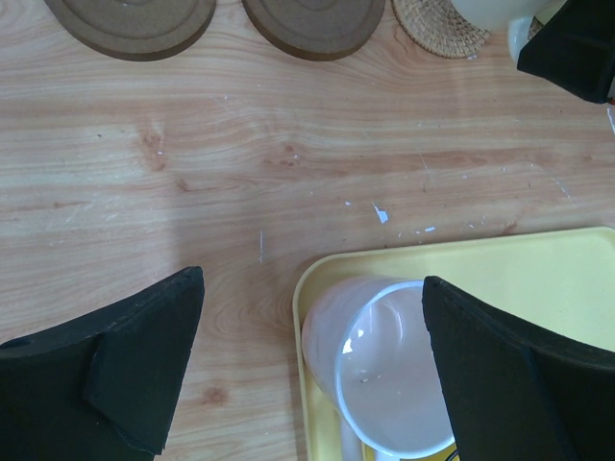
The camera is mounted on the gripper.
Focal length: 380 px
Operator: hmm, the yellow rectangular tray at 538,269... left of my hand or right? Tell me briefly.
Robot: Easy: right.
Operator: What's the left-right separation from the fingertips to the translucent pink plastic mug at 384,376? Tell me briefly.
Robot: Approximately 51 millimetres to the right.
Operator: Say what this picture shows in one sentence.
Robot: A black gripper is above a wooden surface with a pale yellow tray holding a translucent cup, and round mats lie along the top edge.
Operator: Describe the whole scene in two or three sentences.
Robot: The view looks down on a wood-grain surface with a few pale scuffs, with black gripper parts at the edges. At the bottom right, a translucent, slightly pinkish cup lies on its side in a pale yellow tray. Along the top are two dark brown round mats and a tan woven one, with part of a white mug at the top right.
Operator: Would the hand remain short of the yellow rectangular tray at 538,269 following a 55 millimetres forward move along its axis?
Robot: yes
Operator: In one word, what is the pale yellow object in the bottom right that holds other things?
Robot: Tray
